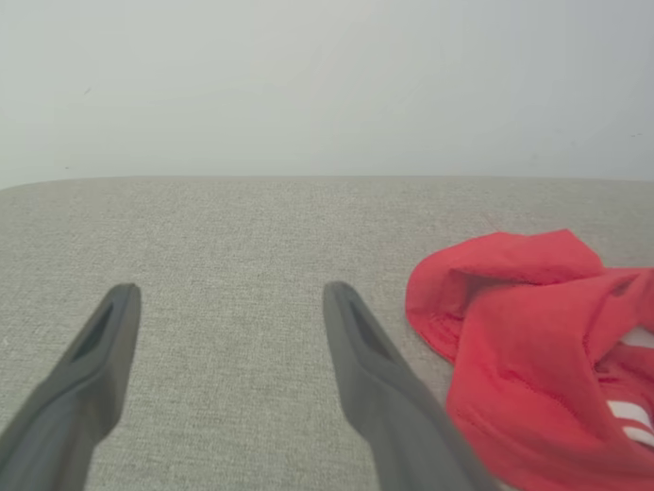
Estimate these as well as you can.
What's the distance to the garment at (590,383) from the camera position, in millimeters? 170 mm, roughly.
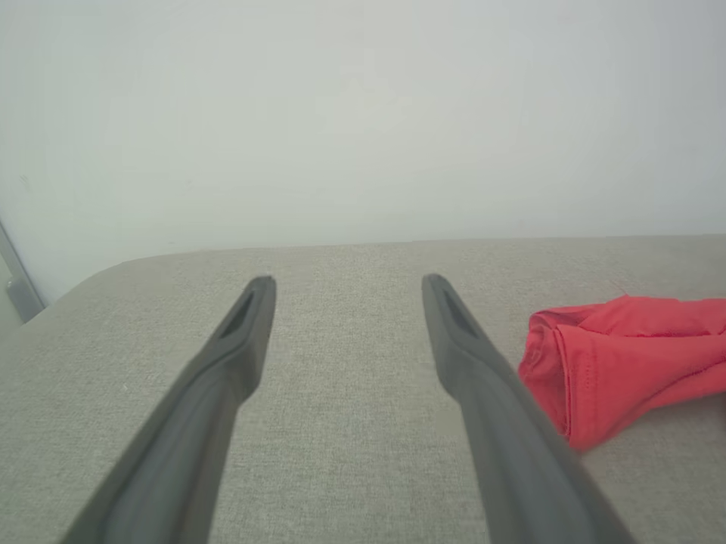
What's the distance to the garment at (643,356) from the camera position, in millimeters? 210 mm, roughly.
